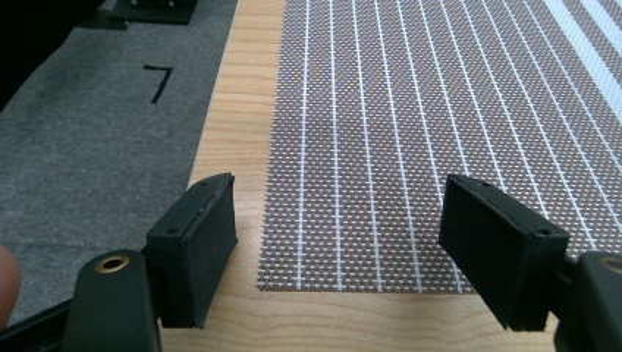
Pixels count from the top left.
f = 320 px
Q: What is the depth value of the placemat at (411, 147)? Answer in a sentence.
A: The depth of the placemat at (411, 147) is 0.129 m.
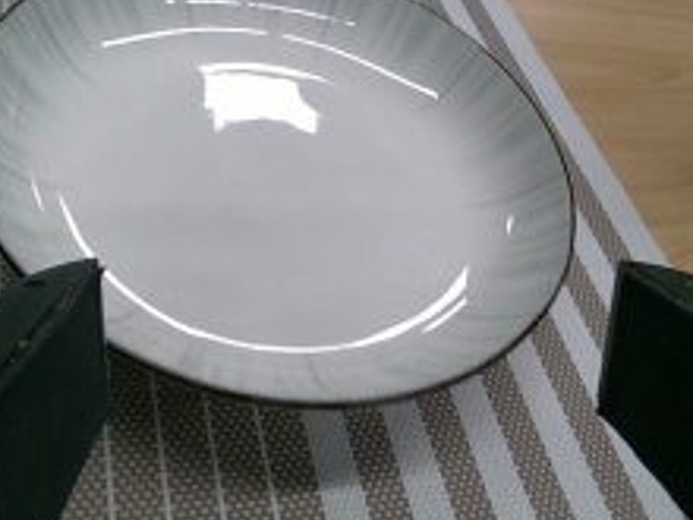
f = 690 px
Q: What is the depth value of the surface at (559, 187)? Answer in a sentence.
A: The depth of the surface at (559, 187) is 0.218 m.
